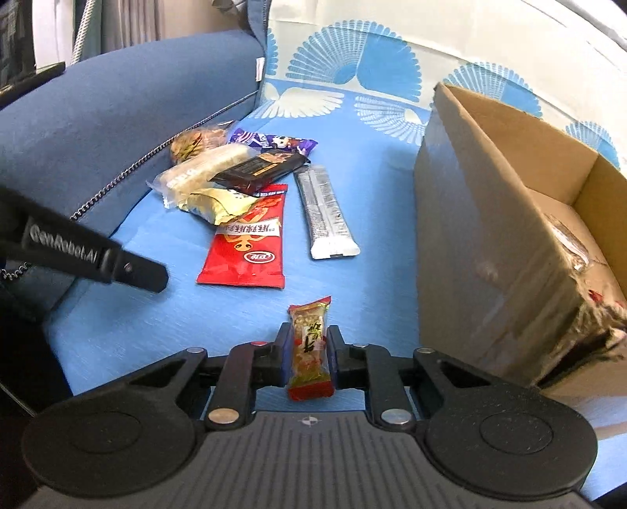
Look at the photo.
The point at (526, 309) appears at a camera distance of 3.1 in.
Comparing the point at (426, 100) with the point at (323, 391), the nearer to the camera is the point at (323, 391).
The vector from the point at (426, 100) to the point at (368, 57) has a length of 5.8 in.
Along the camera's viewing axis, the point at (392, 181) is 13.7 in out.
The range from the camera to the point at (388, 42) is 17.7 in.
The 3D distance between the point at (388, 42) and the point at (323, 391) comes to 24.2 in.
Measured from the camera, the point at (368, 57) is 18.8 in away.
